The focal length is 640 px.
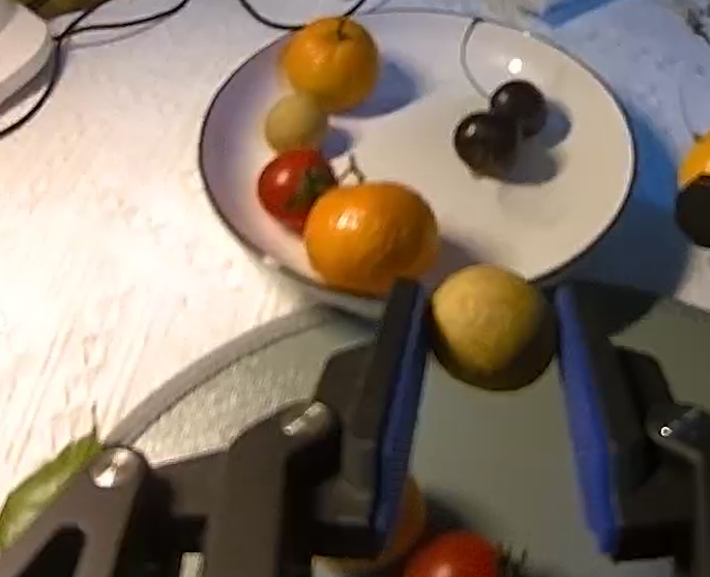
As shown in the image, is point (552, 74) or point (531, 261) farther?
point (552, 74)

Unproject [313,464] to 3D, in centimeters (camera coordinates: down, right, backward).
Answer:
(2.3, -0.6, -8.2)

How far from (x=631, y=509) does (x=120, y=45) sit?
0.352 meters

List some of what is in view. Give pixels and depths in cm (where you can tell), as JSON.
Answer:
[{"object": "green leaf", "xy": [42, 491]}, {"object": "small yellow-brown fruit", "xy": [490, 325], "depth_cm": 11.0}, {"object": "white plate", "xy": [601, 220], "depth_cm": 21.0}]

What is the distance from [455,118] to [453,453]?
0.510 ft

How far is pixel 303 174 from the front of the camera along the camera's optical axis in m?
0.221

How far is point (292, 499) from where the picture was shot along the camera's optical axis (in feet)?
0.249

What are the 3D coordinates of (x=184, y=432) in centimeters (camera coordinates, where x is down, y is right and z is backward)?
(4.9, -5.7, -20.1)

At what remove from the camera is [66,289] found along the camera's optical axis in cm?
23.5

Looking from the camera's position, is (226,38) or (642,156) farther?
(226,38)

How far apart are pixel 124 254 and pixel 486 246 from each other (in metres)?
0.143

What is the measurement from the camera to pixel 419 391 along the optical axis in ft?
0.356

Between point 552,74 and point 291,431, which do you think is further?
point 552,74

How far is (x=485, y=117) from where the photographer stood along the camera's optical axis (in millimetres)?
241

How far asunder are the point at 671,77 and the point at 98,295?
30.4cm

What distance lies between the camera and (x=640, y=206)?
0.822ft

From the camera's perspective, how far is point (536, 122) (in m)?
0.257

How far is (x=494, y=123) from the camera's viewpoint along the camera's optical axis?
0.789 ft
